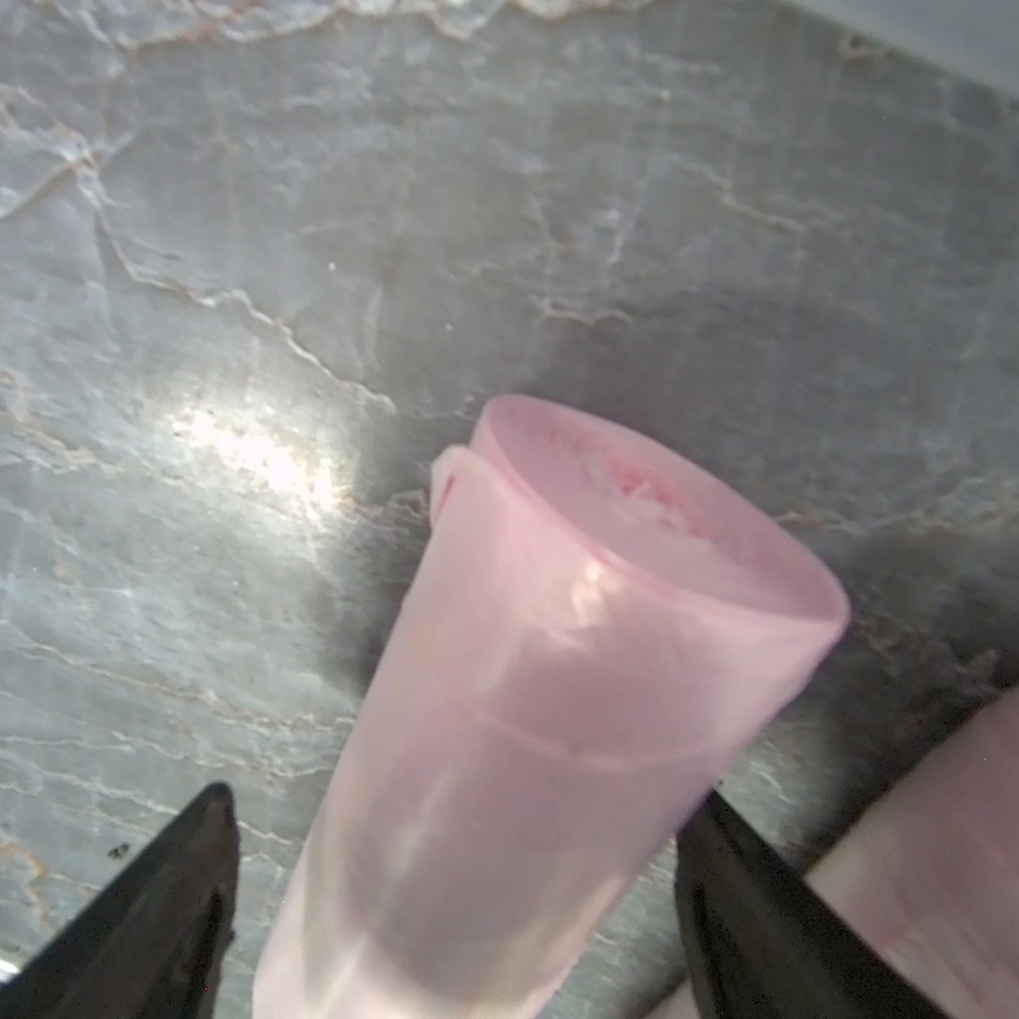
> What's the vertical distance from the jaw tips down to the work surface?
I'd estimate 23 millimeters.
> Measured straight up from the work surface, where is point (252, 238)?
Its height is 0 millimeters.
